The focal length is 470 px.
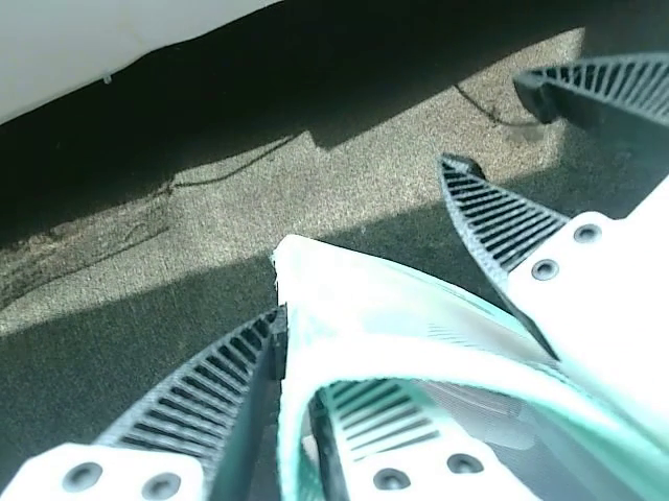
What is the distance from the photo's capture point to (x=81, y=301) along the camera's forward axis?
0.389 metres

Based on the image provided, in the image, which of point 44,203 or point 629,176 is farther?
point 44,203

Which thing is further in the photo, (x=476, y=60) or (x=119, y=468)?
(x=476, y=60)

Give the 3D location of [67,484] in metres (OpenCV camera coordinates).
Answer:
(-0.039, 0.036, 0.071)

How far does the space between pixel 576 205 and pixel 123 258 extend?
0.337 metres

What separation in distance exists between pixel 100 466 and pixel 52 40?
27.3cm

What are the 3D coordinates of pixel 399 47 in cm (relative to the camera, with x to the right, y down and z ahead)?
(5.5, -14.9, 35.7)

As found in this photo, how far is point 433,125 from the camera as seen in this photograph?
1.106 ft

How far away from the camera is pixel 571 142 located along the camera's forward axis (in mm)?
308

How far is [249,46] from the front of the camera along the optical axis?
37.4 cm

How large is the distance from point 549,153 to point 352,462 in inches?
11.38

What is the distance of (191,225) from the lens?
1.235ft

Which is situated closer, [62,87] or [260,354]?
[260,354]

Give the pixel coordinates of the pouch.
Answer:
(396, 303)

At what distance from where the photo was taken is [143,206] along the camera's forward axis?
390 mm

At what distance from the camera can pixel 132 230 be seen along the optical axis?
15.30 inches

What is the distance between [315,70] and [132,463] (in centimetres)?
34.4

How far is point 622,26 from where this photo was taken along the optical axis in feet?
1.027
